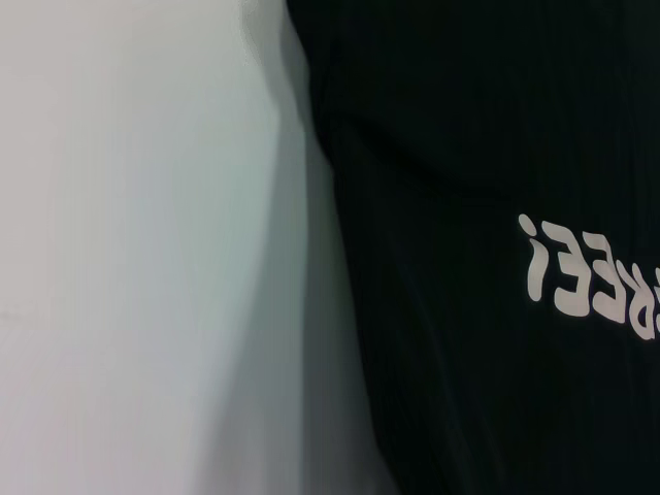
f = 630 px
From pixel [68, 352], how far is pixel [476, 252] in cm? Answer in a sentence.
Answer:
I get 19 cm.
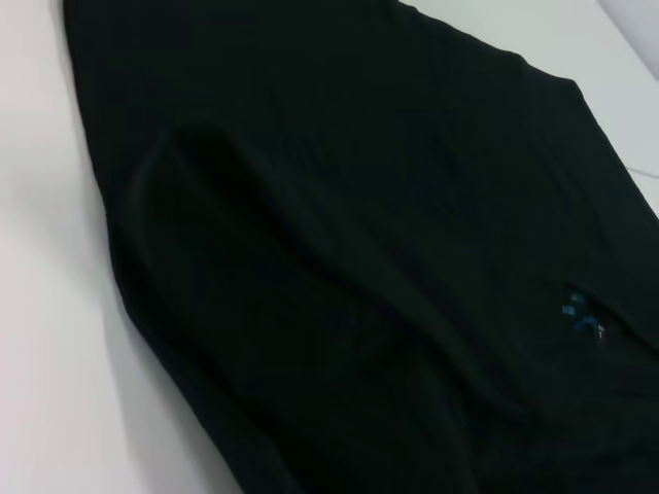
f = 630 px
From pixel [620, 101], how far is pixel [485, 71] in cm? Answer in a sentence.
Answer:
I get 30 cm.
